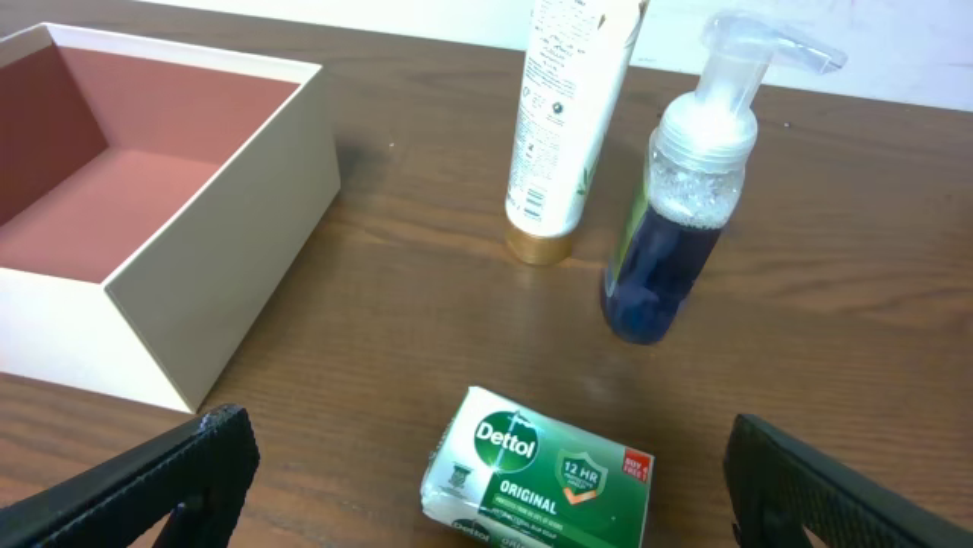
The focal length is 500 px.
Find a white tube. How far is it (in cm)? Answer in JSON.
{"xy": [583, 29], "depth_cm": 22.2}
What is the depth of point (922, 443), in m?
0.253
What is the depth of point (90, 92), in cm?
34.3
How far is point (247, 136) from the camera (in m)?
0.344
